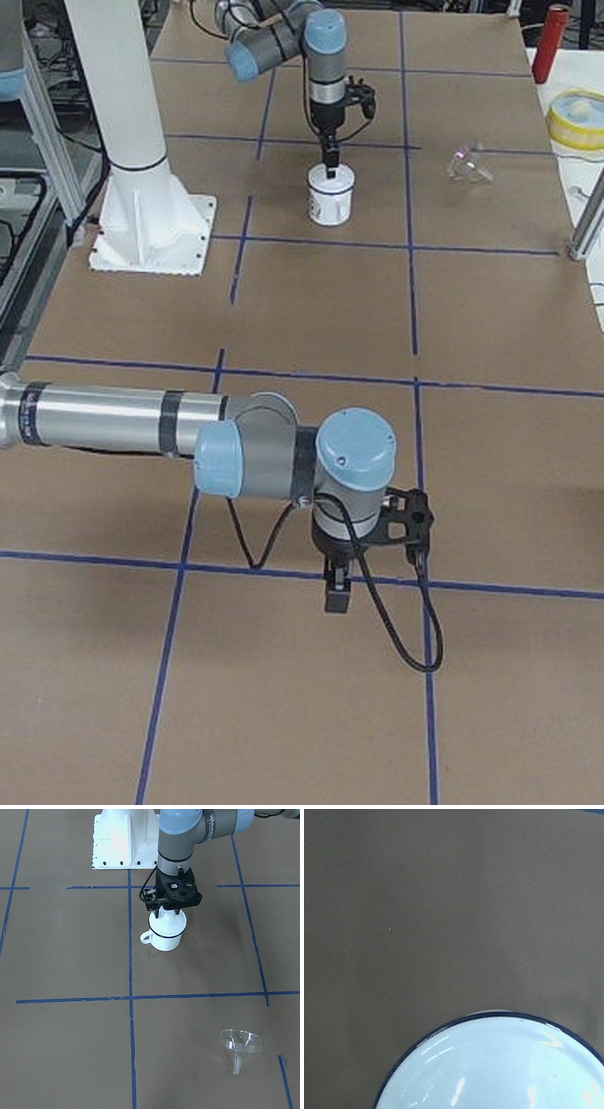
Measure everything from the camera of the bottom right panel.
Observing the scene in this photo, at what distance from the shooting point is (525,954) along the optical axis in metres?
0.28

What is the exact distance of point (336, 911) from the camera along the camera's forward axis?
285mm

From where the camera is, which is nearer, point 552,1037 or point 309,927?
point 552,1037

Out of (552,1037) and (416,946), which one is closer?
(552,1037)

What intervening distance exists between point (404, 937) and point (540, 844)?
0.11 metres

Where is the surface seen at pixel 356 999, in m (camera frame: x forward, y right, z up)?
(0.282, -0.064, -0.027)

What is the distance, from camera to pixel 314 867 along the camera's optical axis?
0.944ft

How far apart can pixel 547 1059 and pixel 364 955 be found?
0.502 ft

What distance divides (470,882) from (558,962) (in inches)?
3.11

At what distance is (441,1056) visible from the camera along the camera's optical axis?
18.0 centimetres

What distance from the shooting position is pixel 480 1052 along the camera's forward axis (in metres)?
0.18

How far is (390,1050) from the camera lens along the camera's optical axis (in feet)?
0.92

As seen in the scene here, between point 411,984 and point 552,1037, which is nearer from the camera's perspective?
point 552,1037

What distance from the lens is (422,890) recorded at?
28.2 cm

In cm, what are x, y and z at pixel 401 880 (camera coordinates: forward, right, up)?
(28.3, -3.5, 5.2)

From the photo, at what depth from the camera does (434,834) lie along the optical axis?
0.28m

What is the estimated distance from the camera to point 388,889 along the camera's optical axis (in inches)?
11.15

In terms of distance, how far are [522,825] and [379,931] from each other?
0.386 ft

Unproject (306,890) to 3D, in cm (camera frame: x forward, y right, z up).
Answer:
(28.7, -9.7, 4.5)

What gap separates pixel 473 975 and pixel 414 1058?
0.10 m

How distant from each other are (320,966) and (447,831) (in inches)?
4.80
